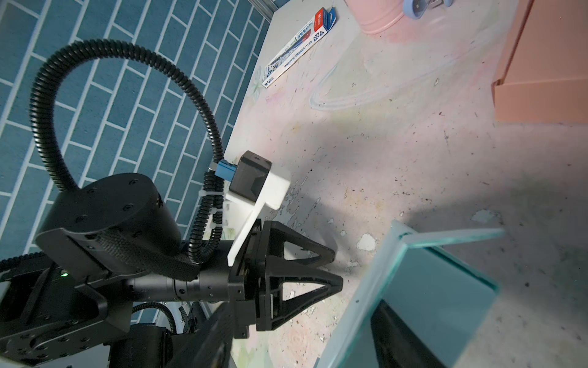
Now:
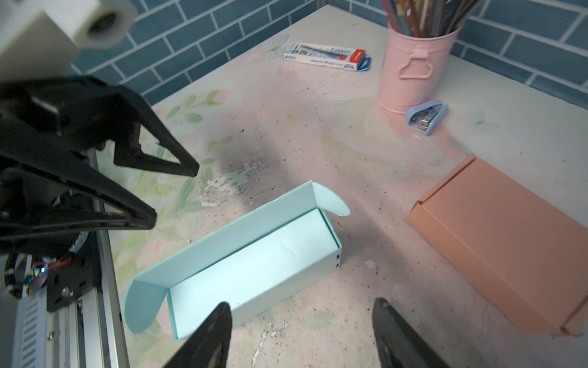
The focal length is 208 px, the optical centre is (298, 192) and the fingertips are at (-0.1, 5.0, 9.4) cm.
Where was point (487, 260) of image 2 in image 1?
out of view
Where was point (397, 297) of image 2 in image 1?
[567, 239]
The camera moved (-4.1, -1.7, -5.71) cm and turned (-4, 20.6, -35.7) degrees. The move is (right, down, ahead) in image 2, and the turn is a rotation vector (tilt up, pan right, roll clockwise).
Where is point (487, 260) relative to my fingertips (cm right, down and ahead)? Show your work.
Same point in image 1: out of view, so can't triangulate
Depth by eye ≈ 20.7 cm
Right of the camera ≈ 18.8 cm
Down from the camera ≈ 6.3 cm
Offset = (right, down, depth) - fingertips = (18.8, 6.3, 20.7) - (-0.1, 5.0, 9.4) = (18.9, 1.3, 11.3) cm
Between the fingers? no
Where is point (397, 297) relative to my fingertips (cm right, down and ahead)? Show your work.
Same point in image 1: (567, 239)
Lens distortion: small, but non-square pixels can throw off triangulation
Depth by eye ≈ 24.1 cm
Right of the camera ≈ 11.3 cm
Down from the camera ≈ 11.3 cm
Offset = (right, down, depth) - fingertips = (11.3, 11.3, 24.1) - (-0.1, 5.0, 9.4) = (11.4, 6.3, 14.7) cm
Between the fingers? no
